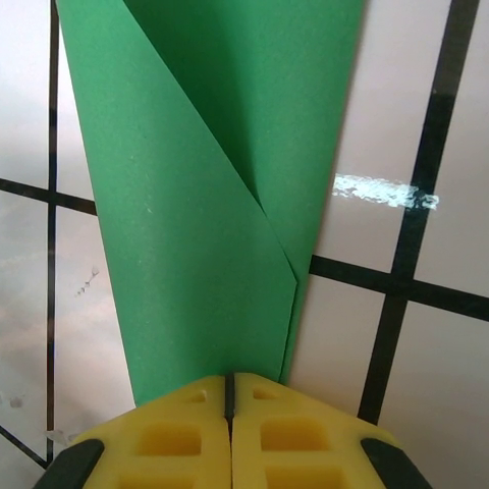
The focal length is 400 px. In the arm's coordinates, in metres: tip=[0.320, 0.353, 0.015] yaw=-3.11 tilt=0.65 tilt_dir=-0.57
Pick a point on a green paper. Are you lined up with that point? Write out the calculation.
Green paper: at (209, 99)
Where the gripper would land if lowered vertically: (238, 391)
Gap right in the picture ≈ -0.001 m
Gap up in the picture ≈ 0.066 m
Picture right, in the arm's axes = (cos(yaw), sin(yaw)) = (cos(-3.11), sin(-3.11)) = (-1.000, -0.032)
Picture up, in the arm's axes = (-sin(yaw), cos(yaw)) = (0.032, -1.000)
Move = gap right · picture right + gap up · picture up = -0.001 · (-1.000, -0.032) + 0.066 · (0.032, -1.000) = (0.003, -0.066) m
Goal = tip + move = (0.320, 0.353) + (0.003, -0.066) = (0.323, 0.287) m
Length of the move = √(0.003² + (-0.066)²) = 0.066 m
Lined up (within 0.02 m)? 0.066 ≥ 0.02, so no
